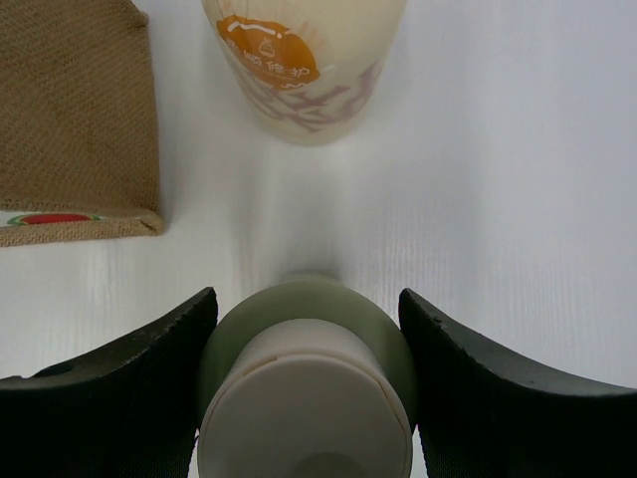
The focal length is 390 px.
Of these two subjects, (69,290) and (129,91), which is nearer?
(129,91)

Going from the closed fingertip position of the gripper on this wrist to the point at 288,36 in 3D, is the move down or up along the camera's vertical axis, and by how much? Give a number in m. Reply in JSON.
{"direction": "up", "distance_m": 0.085}

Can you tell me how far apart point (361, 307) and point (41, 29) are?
0.172 m

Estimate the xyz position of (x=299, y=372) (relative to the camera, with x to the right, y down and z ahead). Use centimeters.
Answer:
(-0.4, 3.0, 8.9)

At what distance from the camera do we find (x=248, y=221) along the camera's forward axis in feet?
0.785

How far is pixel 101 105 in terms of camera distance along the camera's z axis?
19.4 centimetres

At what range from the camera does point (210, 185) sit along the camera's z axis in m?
0.240

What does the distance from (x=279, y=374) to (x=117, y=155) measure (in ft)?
0.565

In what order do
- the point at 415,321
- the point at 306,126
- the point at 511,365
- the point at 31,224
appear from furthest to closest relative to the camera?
the point at 31,224 > the point at 306,126 > the point at 415,321 > the point at 511,365

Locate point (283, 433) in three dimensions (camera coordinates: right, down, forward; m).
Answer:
(-0.008, 0.043, 0.087)

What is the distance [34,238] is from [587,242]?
1.104ft

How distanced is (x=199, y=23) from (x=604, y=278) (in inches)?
11.74

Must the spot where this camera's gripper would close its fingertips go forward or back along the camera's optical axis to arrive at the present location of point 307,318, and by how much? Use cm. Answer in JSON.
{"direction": "back", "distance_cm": 2.5}

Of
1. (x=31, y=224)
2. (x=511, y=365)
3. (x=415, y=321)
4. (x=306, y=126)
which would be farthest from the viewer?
(x=31, y=224)

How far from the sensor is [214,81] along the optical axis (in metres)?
0.241

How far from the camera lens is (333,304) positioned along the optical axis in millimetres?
130

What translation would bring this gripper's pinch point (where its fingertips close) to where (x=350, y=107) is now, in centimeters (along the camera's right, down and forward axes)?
(1.9, -8.5, 3.8)

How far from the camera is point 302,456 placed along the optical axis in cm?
8.7

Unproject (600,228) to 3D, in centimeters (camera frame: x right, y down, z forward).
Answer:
(17.5, -0.9, 24.0)

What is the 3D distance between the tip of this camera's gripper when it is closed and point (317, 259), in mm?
90

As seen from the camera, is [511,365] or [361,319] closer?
[511,365]

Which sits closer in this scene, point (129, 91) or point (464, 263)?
point (129, 91)

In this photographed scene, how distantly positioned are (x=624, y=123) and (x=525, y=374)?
0.816 ft

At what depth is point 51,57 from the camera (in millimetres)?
165

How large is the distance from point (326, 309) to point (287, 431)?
4.7cm

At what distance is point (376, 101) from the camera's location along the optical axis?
24.1 centimetres

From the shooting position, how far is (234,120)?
0.241 m
